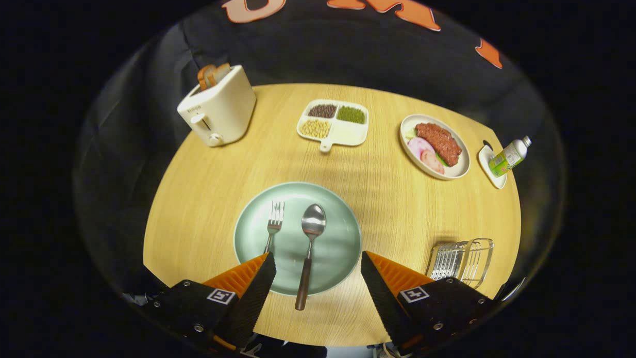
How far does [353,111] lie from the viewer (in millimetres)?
399

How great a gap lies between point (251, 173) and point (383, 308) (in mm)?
335

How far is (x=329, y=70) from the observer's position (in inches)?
18.95

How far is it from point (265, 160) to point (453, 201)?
1.380 ft

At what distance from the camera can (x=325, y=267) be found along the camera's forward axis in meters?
0.229

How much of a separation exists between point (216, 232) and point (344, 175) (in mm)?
284

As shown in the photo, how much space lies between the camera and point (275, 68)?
499 millimetres

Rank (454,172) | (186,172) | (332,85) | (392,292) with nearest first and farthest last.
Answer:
(392,292) → (454,172) → (186,172) → (332,85)

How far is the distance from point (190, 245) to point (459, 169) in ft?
2.081

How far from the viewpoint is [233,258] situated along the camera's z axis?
0.246m

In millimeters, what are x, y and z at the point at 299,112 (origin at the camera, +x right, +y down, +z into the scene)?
(-50, -205, 421)

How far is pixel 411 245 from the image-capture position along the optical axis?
0.241m

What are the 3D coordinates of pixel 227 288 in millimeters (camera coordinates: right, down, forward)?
(-58, 78, 72)

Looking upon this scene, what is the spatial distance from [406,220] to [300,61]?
0.642 metres

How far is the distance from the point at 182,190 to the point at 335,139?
0.392m

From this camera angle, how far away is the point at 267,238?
0.258 meters

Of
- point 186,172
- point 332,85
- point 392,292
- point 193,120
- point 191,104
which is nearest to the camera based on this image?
point 392,292

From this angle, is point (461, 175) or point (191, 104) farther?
point (461, 175)

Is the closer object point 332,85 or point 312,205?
point 312,205

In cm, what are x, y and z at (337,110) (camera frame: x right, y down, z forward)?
(4.9, -20.1, 39.8)

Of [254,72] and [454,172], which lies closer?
[454,172]

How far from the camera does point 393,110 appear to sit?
0.421 metres

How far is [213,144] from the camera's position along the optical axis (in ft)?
1.158
